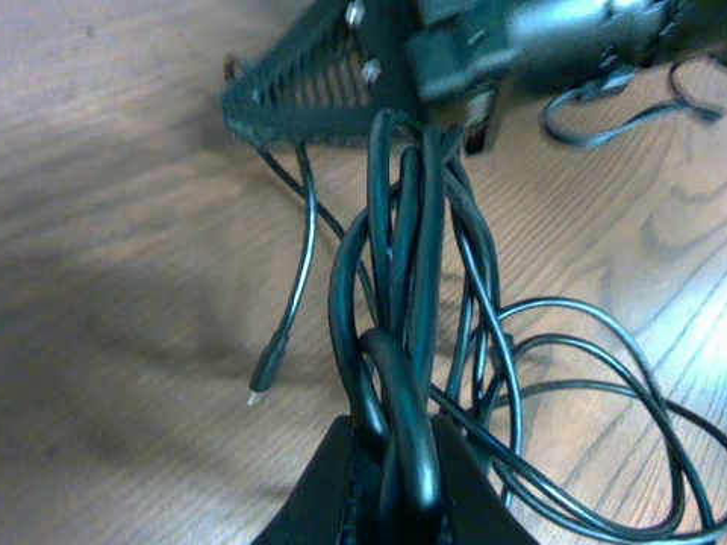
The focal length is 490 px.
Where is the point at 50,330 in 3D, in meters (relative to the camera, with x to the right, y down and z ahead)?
(-0.134, 0.025, 0.219)

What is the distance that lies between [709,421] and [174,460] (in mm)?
329

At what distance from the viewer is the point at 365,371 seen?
92 mm

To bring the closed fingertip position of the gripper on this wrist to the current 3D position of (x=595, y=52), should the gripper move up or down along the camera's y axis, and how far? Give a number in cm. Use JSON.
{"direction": "up", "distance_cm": 10.6}

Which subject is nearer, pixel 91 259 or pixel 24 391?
pixel 24 391

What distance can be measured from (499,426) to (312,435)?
10.3 cm

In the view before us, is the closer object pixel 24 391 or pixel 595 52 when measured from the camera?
pixel 595 52

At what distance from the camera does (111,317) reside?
0.229 metres

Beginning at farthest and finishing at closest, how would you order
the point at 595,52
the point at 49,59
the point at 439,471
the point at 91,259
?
1. the point at 49,59
2. the point at 91,259
3. the point at 595,52
4. the point at 439,471

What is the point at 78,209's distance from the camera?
24.3 cm

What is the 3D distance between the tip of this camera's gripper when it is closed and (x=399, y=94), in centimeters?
11.1

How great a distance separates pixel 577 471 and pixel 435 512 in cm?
24.1

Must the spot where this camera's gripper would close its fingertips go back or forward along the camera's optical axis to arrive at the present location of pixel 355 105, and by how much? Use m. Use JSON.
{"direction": "forward", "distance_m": 0.077}

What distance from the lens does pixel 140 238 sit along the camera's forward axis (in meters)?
0.247

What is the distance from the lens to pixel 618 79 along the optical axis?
0.173 meters

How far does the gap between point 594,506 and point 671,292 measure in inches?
7.00

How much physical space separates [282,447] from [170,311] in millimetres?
83

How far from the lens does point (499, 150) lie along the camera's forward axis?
1.154ft

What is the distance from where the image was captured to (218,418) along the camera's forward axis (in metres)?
0.225

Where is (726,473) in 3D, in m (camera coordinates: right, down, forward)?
(0.235, 0.130, 0.300)

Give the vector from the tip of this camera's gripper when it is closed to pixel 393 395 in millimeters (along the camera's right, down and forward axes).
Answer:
(-1, -14, -15)

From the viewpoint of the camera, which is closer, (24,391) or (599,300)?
(24,391)

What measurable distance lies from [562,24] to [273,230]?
17.4 cm

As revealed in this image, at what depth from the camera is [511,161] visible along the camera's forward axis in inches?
13.84

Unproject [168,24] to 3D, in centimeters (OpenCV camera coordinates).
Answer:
(-11.7, -15.0, 30.3)

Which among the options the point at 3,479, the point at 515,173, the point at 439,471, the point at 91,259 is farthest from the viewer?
the point at 515,173

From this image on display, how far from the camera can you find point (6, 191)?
0.236 metres
